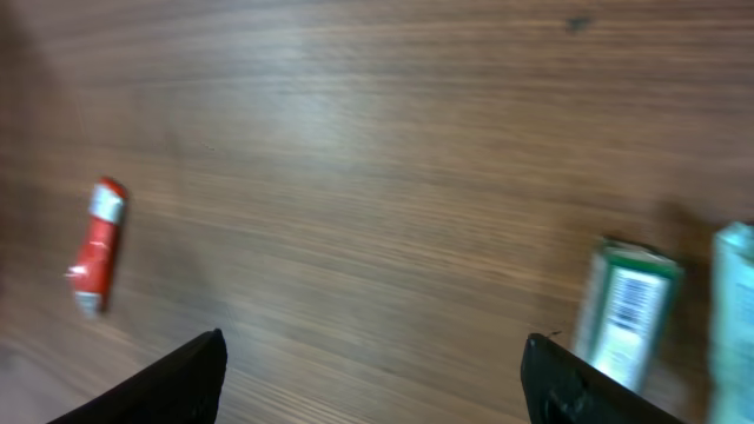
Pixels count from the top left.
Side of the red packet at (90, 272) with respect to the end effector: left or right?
left
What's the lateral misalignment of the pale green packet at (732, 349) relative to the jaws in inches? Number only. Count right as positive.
5.8
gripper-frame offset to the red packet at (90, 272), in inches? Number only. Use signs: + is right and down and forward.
[-10.5, 5.0, 8.8]
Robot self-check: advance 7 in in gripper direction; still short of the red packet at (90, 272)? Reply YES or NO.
YES
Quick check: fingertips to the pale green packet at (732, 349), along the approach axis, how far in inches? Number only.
1.9
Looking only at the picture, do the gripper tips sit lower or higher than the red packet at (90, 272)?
lower
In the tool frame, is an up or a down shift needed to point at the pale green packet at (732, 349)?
down
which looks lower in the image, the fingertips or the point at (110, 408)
the point at (110, 408)
